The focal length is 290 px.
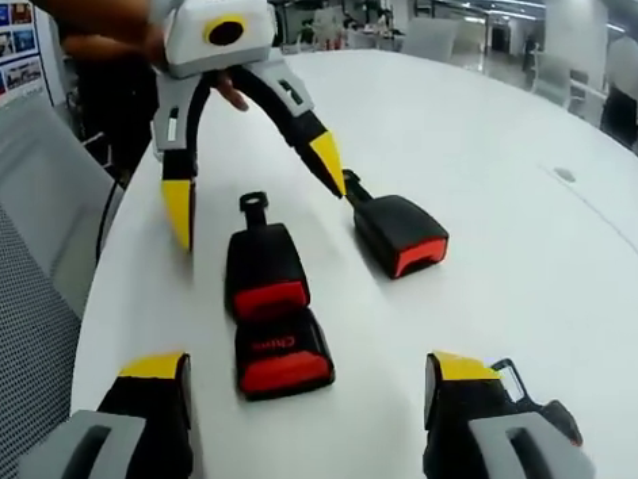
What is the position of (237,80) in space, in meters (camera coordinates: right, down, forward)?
(-0.062, -0.125, 0.193)

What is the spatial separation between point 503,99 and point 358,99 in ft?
1.543

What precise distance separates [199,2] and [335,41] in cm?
462.0

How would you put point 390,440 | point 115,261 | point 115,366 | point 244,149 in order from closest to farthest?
point 390,440 → point 115,366 → point 115,261 → point 244,149

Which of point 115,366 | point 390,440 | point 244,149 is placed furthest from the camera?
point 244,149

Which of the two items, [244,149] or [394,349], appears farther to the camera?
[244,149]

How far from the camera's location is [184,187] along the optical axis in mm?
183

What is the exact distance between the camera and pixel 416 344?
16.8 cm

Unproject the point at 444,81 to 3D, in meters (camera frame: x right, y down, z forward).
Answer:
(0.407, -0.490, 0.744)

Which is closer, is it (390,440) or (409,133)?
(390,440)

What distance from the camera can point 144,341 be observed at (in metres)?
0.171

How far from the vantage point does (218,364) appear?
0.162 meters

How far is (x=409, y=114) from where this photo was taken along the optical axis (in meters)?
0.491

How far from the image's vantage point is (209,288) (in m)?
0.210

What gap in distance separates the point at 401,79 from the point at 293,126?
0.740 meters

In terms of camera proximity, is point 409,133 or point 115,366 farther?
point 409,133

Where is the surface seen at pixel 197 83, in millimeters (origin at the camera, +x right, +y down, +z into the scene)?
(-87, -114, 172)

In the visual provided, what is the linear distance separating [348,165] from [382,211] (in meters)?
0.137

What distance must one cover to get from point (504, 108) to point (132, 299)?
0.830 metres

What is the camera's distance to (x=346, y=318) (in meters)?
0.187

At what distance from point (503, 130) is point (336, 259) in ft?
1.569

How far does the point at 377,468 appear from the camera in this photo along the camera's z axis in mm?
112

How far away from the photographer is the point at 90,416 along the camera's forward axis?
0.161ft
